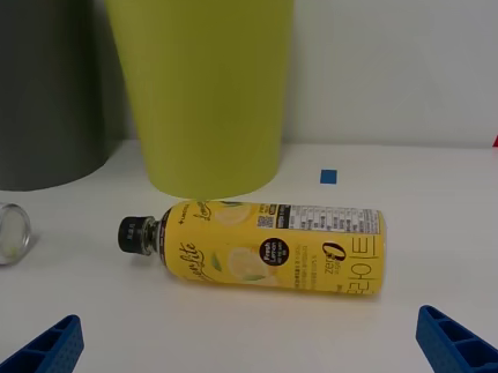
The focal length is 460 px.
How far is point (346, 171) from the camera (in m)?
0.547
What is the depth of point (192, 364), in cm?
29.3
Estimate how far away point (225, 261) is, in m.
0.331
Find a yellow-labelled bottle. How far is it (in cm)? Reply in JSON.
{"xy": [285, 246], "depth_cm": 32.2}
